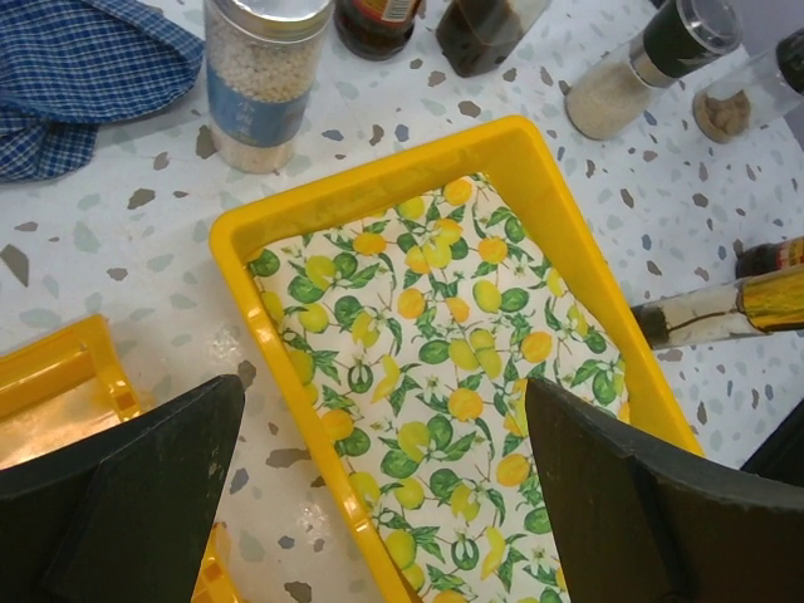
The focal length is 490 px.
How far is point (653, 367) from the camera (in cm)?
35.4
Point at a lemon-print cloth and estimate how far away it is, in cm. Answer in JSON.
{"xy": [417, 313], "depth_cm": 34.1}
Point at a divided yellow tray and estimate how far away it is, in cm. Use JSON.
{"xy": [506, 150], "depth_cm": 37.0}
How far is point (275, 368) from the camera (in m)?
0.266
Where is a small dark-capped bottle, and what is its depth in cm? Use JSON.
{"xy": [374, 28], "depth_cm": 36.2}
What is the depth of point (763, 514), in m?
0.051
